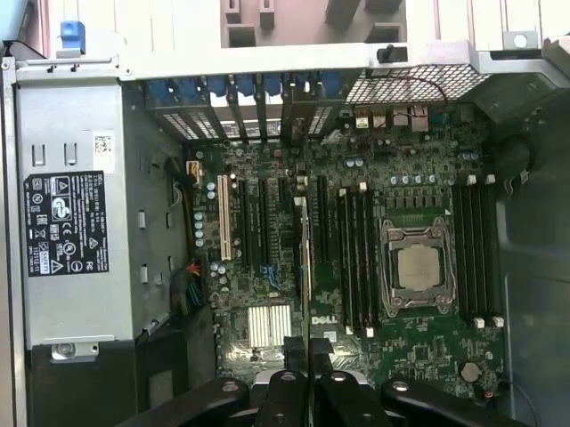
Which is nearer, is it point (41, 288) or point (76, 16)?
point (41, 288)

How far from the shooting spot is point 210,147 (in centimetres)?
37.1

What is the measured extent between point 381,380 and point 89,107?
363mm

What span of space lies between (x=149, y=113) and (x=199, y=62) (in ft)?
0.233

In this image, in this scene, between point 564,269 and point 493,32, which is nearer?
point 564,269

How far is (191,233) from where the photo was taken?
36.4 cm

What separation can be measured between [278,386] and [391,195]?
0.978 feet

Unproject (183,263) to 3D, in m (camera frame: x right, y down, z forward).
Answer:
(-0.097, 0.044, 0.342)

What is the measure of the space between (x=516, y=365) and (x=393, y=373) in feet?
0.413

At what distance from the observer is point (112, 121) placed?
223 mm

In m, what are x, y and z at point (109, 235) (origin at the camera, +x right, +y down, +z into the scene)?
(-0.110, 0.010, 0.222)

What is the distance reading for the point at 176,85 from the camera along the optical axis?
25.2cm

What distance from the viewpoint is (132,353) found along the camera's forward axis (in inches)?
8.59

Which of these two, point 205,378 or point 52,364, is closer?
point 52,364

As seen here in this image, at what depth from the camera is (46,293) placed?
8.62 inches

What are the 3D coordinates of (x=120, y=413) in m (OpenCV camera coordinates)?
(-0.101, 0.121, 0.217)

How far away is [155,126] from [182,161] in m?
0.074

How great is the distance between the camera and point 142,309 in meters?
0.241

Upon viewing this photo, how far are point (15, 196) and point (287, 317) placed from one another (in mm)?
252

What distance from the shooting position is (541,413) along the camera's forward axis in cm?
33.0

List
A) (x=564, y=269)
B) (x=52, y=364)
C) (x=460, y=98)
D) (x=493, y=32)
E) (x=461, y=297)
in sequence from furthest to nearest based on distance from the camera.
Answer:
(x=493, y=32)
(x=461, y=297)
(x=460, y=98)
(x=564, y=269)
(x=52, y=364)

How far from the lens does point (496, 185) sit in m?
0.376

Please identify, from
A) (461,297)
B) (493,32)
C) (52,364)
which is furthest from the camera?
(493,32)
